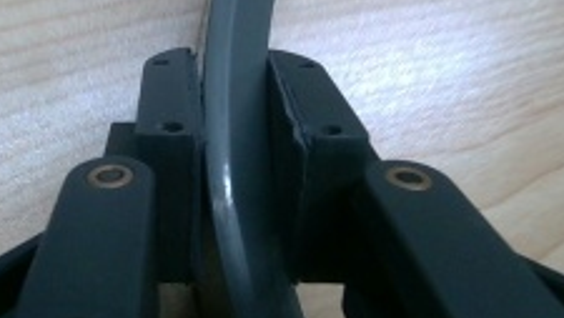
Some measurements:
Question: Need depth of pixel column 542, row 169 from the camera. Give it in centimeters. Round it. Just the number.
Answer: 14

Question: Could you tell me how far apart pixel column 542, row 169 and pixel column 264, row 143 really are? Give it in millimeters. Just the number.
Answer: 76

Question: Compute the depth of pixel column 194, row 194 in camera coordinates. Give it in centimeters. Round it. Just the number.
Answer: 8

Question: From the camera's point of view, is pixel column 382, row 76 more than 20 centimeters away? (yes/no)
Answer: no

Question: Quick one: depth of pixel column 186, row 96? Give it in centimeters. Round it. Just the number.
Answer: 9

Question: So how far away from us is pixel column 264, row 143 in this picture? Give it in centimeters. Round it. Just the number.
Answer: 9

